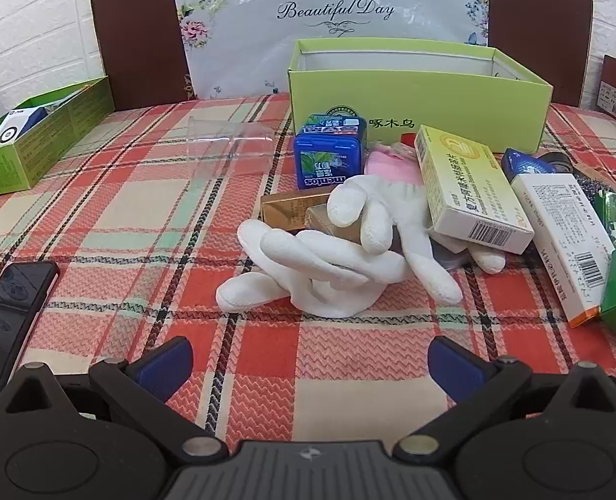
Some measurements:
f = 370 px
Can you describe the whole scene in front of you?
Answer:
A table with a red, white and green plaid cloth holds a pile of white gloves, several small product boxes and a large open light-green box. A black phone-like device lies on the left, and another green box sits at the far left. Your two gripper fingers with blue pads are visible at the bottom.
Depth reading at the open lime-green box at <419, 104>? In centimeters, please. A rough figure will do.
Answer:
It's about 32 cm away.
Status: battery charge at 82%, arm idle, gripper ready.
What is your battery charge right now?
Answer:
82%
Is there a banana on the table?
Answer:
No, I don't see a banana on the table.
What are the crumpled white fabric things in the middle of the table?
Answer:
White gloves
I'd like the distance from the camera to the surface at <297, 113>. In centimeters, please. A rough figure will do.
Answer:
34 cm or so.
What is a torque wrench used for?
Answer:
It is used to tighten a bolt or nut to a specific torque.
